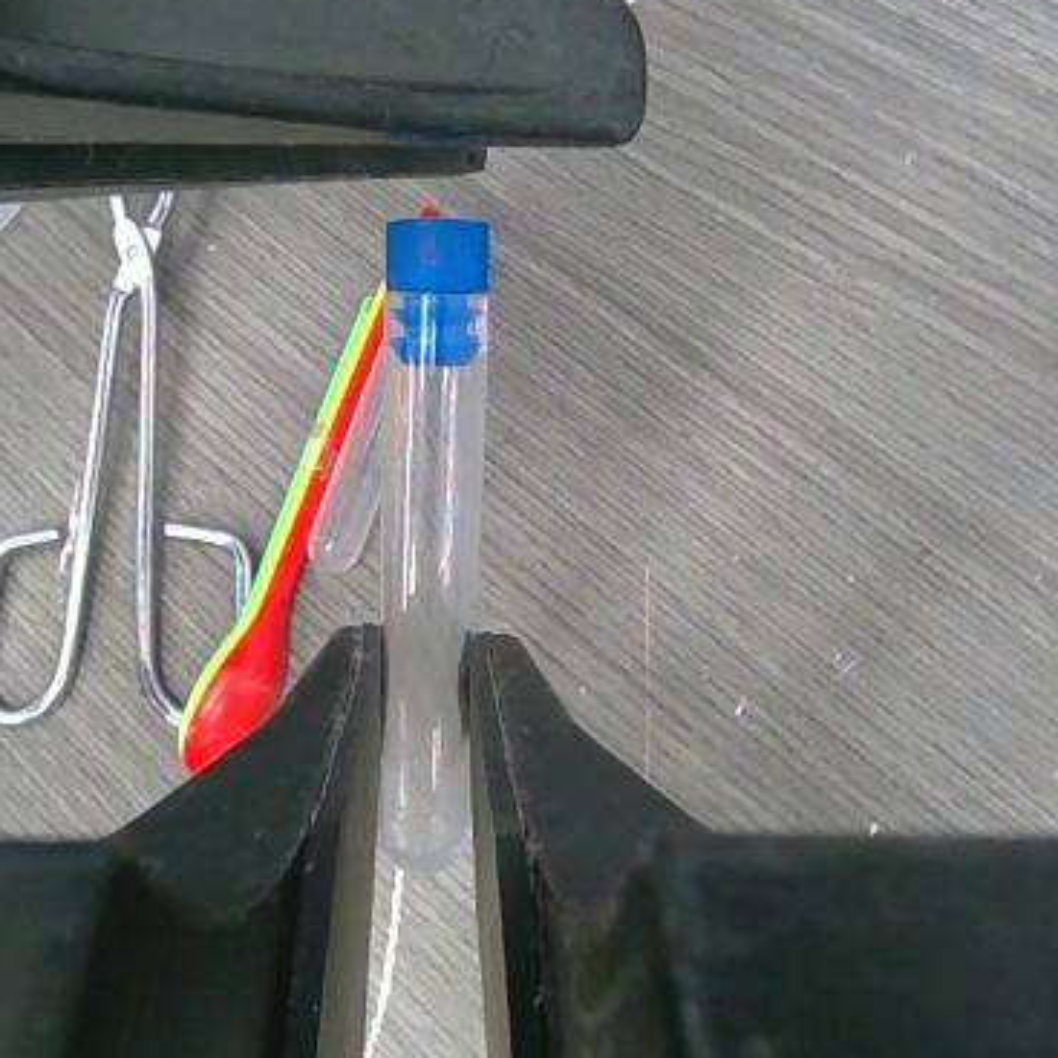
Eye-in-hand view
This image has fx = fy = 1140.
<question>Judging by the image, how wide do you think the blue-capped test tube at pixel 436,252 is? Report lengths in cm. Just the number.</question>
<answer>1.2</answer>
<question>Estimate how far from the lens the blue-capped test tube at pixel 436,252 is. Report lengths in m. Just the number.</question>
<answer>0.131</answer>
